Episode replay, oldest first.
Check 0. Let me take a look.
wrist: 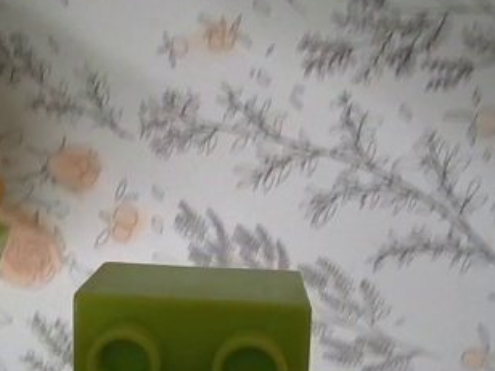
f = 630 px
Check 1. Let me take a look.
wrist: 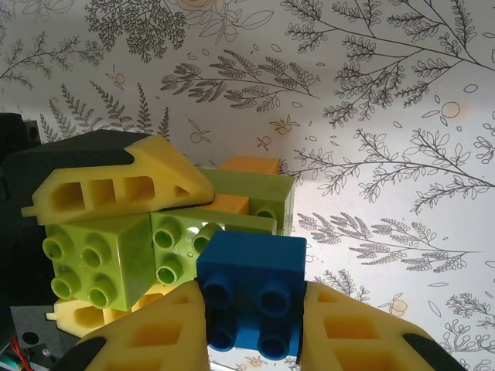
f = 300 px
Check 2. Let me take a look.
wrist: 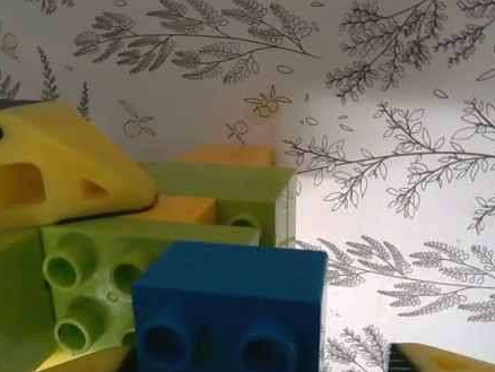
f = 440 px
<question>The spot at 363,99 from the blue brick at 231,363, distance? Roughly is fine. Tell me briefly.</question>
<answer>Somewhere around 130 millimetres.</answer>
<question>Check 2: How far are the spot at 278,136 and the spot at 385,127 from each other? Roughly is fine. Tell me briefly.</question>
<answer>Around 44 millimetres.</answer>
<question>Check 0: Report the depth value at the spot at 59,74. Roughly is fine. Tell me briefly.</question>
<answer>Looks like 215 millimetres.</answer>
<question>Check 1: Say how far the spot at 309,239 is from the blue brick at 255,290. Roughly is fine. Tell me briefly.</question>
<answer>Estimated: 136 millimetres.</answer>
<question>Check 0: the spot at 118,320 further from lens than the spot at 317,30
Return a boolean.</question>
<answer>false</answer>
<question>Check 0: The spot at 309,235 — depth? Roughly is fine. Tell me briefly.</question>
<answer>Roughly 232 millimetres from the viewpoint.</answer>
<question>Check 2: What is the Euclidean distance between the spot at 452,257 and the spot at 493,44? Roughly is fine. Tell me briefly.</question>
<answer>Around 84 millimetres, point to point.</answer>
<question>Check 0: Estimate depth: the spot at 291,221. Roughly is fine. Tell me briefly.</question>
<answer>It's about 230 millimetres away.</answer>
